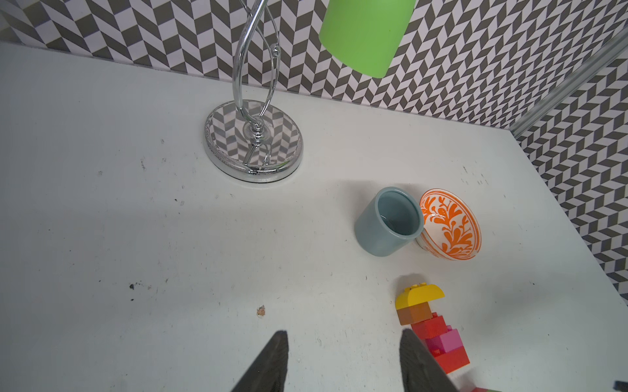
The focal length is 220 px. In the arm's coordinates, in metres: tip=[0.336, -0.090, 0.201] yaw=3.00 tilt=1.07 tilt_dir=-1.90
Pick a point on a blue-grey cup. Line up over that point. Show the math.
Blue-grey cup: at (380, 222)
Where the gripper would land: (280, 350)
Error right in the picture ≈ 0.100 m
Error up in the picture ≈ 0.130 m
Picture right, in the arm's axes = (cos(yaw), sin(yaw)) = (cos(3.00), sin(3.00)) = (-0.990, 0.141)
Picture up, in the arm's axes = (-sin(yaw), cos(yaw)) = (-0.141, -0.990)
Move = error right * picture right + error up * picture up = 0.100 * (-0.990, 0.141) + 0.130 * (-0.141, -0.990) = (-0.117, -0.115) m
New position = tip + move = (0.336, -0.090) + (-0.117, -0.115) = (0.219, -0.205) m
Distance to move = sqrt((-0.117)^2 + (-0.115)^2) = 0.164 m
Lined up before the move (within 0.02 m)? 0.164 >= 0.02, so no
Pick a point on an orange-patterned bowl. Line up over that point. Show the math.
Orange-patterned bowl: at (450, 237)
Where the gripper would land: (280, 350)
Error right in the picture ≈ 0.266 m
Error up in the picture ≈ 0.161 m
Picture right, in the arm's axes = (cos(yaw), sin(yaw)) = (cos(3.00), sin(3.00)) = (-0.990, 0.141)
Picture up, in the arm's axes = (-sin(yaw), cos(yaw)) = (-0.141, -0.990)
Move = error right * picture right + error up * picture up = 0.266 * (-0.990, 0.141) + 0.161 * (-0.141, -0.990) = (-0.286, -0.122) m
New position = tip + move = (0.336, -0.090) + (-0.286, -0.122) = (0.050, -0.212) m
Distance to move = sqrt((-0.286)^2 + (-0.122)^2) = 0.311 m
Lined up before the move (within 0.02 m)? 0.311 >= 0.02, so no
